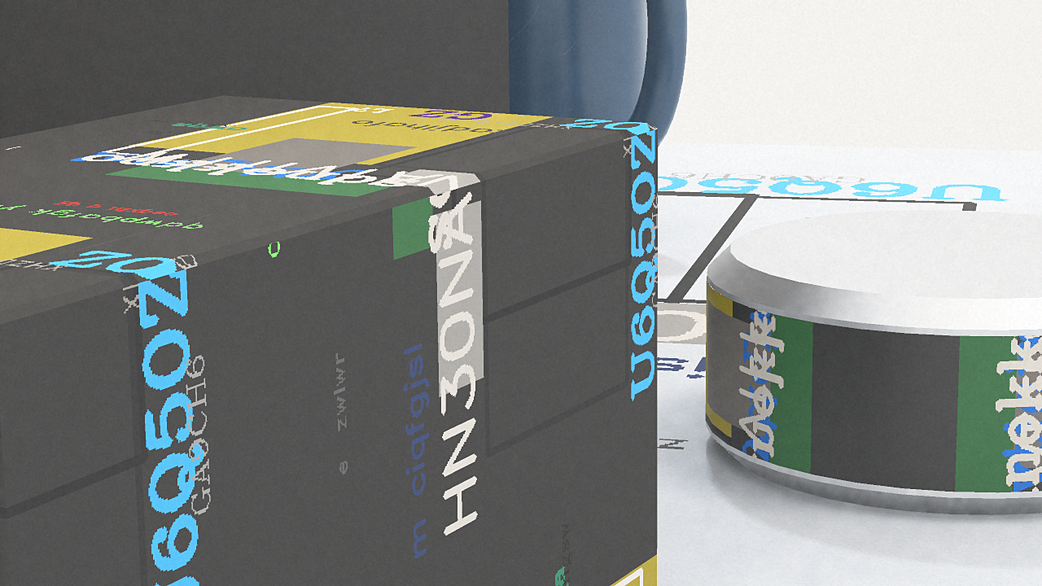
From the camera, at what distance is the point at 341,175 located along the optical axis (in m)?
0.239

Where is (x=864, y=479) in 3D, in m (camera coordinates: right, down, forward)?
(0.054, 0.030, 0.350)

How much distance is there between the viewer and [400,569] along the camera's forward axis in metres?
0.232

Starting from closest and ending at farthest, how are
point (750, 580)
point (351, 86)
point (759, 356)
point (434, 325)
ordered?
point (434, 325), point (750, 580), point (759, 356), point (351, 86)

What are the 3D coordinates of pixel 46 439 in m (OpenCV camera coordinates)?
(-0.039, 0.012, 0.181)

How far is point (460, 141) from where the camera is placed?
263mm

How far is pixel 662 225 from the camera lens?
23.42 inches

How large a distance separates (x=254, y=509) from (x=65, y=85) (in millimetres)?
168

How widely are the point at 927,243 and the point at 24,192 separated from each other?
0.648 ft

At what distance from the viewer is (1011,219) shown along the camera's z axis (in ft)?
1.336

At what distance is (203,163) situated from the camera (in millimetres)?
248

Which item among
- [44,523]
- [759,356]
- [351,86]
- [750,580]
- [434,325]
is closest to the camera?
[44,523]

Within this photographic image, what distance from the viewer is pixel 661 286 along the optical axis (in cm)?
51.9

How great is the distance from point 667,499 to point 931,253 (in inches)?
2.51

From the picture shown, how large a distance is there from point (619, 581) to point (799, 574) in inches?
2.09

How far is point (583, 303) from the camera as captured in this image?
10.36 inches

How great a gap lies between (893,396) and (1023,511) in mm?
28

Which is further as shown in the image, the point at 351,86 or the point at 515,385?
the point at 351,86

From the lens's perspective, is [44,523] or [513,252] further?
[513,252]

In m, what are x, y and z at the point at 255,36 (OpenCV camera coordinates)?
(-0.050, -0.048, 0.416)

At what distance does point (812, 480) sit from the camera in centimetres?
35.6

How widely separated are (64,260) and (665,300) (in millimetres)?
317

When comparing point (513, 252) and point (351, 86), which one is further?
point (351, 86)
